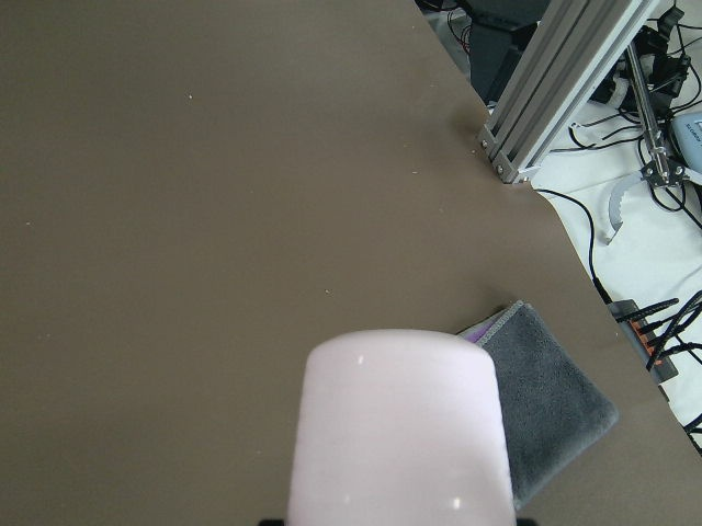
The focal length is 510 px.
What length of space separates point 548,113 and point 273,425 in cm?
34.0

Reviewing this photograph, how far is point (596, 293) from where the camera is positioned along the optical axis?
47.0 cm

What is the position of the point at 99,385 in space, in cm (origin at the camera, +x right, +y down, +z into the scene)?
(-19.0, 9.3, 38.1)

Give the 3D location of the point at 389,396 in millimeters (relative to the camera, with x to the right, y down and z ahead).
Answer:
(10, 36, 134)

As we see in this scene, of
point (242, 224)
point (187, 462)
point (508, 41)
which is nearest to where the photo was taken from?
point (187, 462)

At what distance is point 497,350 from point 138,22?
1.665 feet

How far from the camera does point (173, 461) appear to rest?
1.196ft

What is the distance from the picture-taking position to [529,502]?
0.380m

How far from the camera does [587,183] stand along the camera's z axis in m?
0.666

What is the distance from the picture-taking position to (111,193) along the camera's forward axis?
456mm

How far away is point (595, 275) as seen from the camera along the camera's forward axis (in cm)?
57.7

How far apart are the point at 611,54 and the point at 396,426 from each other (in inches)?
14.28

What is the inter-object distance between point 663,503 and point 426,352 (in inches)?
14.76

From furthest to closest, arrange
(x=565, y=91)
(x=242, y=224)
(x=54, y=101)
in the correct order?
(x=54, y=101)
(x=242, y=224)
(x=565, y=91)

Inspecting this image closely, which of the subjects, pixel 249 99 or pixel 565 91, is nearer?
pixel 565 91

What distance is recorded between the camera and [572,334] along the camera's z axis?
0.449 metres

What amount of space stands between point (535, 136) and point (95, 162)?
15.79 inches

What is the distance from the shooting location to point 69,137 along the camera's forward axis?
0.477m

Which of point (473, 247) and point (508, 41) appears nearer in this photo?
point (473, 247)

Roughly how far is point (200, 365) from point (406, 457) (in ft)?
0.999

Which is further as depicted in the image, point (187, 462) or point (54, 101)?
point (54, 101)

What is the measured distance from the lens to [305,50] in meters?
0.567

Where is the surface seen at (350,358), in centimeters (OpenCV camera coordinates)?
(-0.1, 2.7, 14.1)
